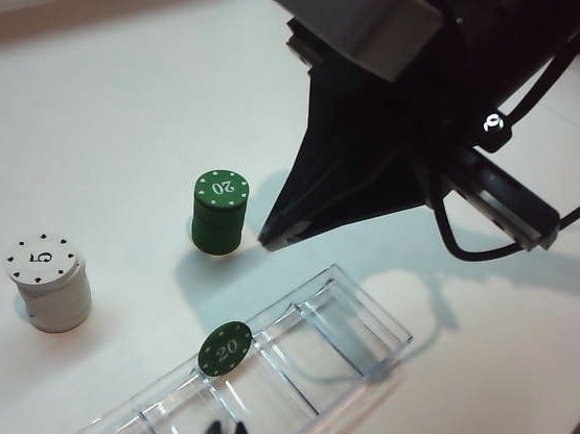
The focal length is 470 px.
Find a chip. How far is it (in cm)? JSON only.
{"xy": [224, 348], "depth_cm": 28.5}
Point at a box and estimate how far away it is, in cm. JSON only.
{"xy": [347, 324], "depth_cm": 33.6}
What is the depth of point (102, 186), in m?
0.39
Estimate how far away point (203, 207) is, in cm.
32.7
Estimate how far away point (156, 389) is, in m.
0.29
